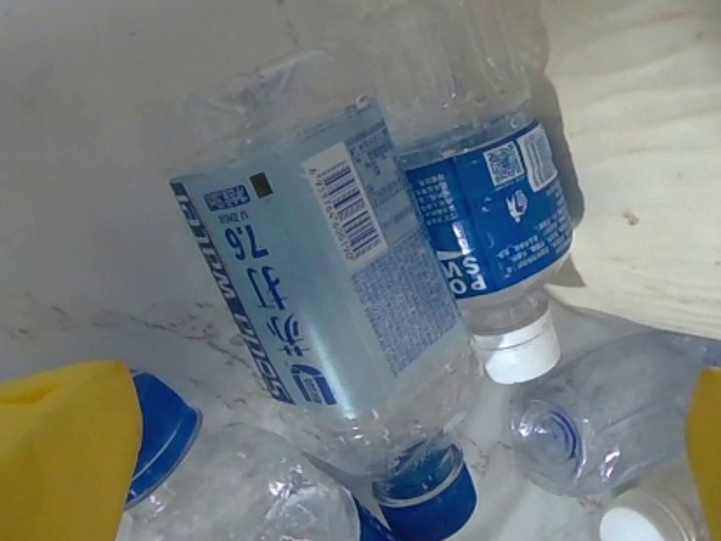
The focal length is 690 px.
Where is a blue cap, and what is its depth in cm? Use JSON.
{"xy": [426, 499], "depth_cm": 21.7}
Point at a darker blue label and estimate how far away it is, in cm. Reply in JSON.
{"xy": [491, 206], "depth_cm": 21.6}
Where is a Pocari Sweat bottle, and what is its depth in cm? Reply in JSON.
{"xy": [421, 14], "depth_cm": 26.4}
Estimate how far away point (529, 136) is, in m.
0.223
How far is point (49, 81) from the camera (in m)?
0.191
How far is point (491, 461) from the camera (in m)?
0.291
